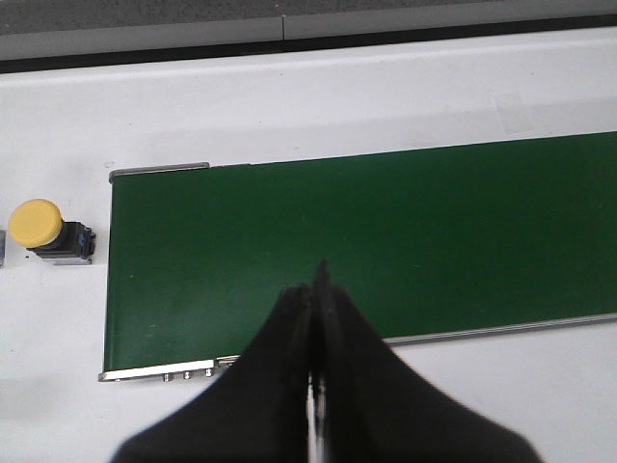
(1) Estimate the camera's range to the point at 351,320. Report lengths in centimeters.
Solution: 9.2 centimeters
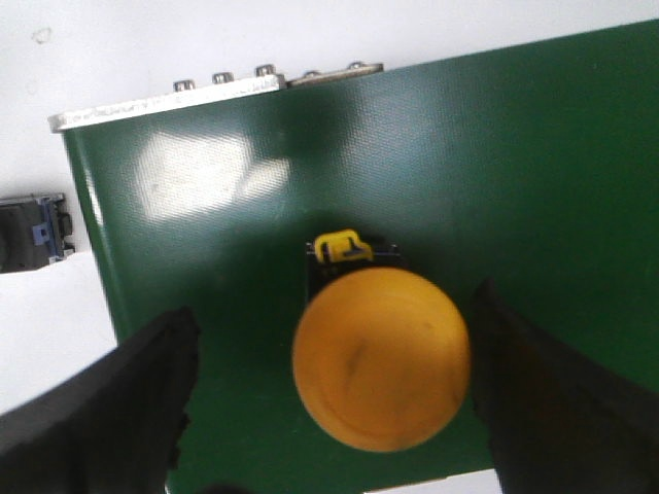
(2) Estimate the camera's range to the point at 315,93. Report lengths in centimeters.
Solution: 16.8 centimeters
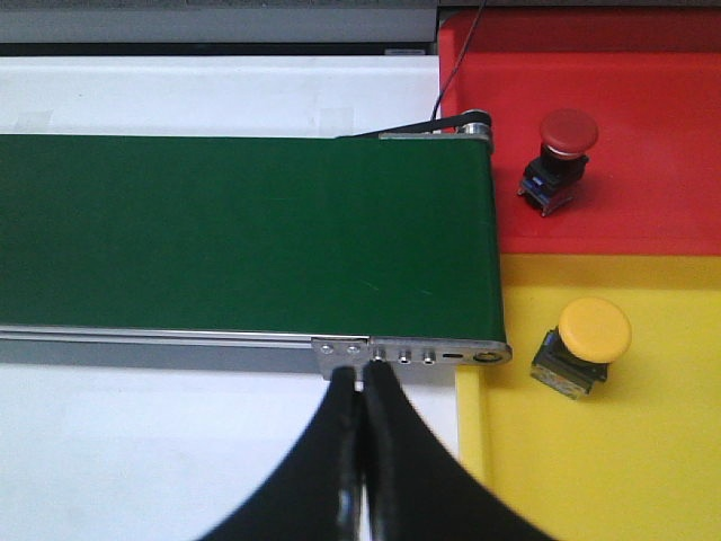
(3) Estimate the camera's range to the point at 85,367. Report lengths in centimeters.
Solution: 39.0 centimeters
